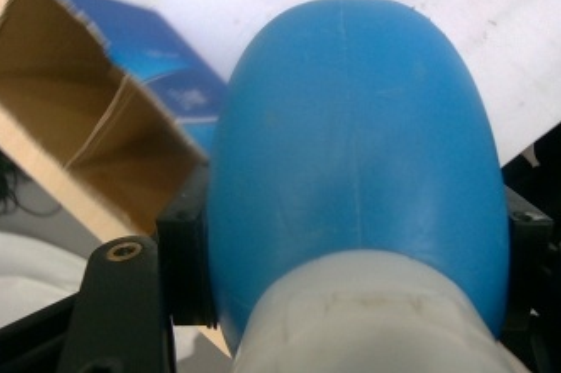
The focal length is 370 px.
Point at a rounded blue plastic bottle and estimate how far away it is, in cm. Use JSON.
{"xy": [356, 167], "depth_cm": 6.8}
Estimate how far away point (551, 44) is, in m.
0.35
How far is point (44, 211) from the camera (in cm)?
135.6
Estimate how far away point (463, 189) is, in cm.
7.0
